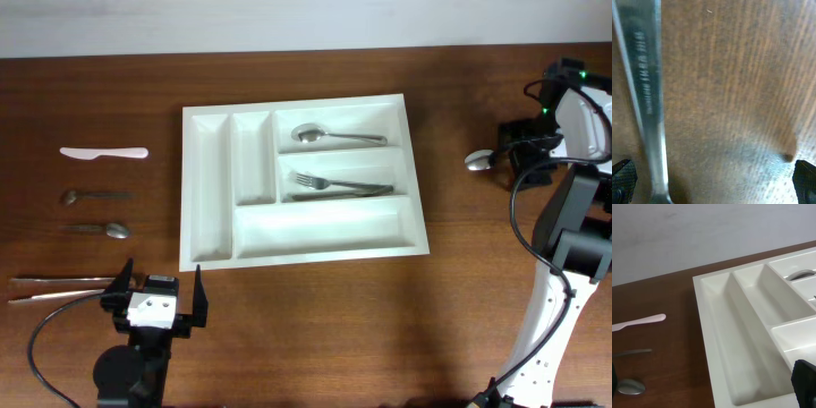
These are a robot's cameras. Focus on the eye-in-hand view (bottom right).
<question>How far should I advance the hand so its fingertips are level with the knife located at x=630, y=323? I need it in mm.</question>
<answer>That'd be 290 mm.</answer>
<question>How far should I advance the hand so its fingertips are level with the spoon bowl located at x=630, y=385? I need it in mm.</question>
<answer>That'd be 128 mm.</answer>
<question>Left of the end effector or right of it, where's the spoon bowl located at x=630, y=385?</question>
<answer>From what I can see, left.</answer>
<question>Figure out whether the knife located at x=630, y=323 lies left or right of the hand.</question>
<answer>Hmm, left.</answer>
